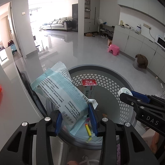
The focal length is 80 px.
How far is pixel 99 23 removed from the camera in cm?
284.6

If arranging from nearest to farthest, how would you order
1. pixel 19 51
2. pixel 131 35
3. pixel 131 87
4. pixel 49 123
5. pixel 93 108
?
pixel 49 123 → pixel 93 108 → pixel 131 87 → pixel 131 35 → pixel 19 51

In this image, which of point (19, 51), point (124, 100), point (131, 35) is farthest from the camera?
point (19, 51)

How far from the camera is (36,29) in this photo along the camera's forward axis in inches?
163.40

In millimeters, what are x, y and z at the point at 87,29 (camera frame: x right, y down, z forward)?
(284, -2353, 2859)

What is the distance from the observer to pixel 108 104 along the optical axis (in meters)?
0.32

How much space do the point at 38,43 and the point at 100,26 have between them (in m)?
2.96

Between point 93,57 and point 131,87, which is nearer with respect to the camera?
point 131,87

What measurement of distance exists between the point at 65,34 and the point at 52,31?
1.47m

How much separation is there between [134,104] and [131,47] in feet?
7.25

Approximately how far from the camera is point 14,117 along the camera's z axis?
0.11 m

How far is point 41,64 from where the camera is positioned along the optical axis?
1.45m

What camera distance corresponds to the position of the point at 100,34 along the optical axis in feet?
10.68

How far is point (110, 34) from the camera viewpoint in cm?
289.7

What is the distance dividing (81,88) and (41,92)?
0.719 ft

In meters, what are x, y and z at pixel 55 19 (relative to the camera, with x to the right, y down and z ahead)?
(-1.844, -4.645, 4.097)

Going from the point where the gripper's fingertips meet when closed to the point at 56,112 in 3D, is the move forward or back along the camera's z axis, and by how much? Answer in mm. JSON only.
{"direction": "back", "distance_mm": 41}

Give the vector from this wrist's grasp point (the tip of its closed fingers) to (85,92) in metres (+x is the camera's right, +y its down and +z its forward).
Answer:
(0.022, -0.001, 0.174)

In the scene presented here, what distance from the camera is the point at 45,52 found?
185.3 centimetres

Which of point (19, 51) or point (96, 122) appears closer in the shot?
point (96, 122)

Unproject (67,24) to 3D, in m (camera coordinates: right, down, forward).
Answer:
(-0.722, -3.059, 3.240)

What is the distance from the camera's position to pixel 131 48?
166.6 centimetres

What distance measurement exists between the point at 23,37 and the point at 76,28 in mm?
2890

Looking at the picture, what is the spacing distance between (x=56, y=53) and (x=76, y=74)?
5.818ft

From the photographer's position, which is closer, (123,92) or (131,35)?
(123,92)

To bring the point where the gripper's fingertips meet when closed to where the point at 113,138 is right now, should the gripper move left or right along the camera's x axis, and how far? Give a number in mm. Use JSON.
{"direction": "right", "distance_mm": 38}

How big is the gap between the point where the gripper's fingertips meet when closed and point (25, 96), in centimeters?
13.3
